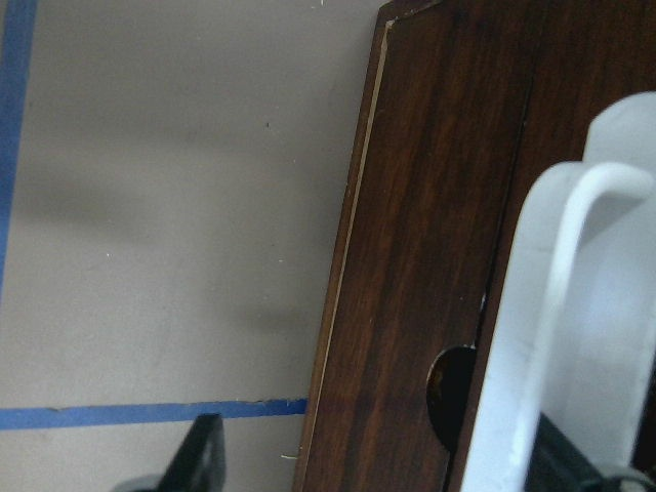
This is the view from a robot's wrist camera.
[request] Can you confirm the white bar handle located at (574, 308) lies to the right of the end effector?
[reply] Yes.
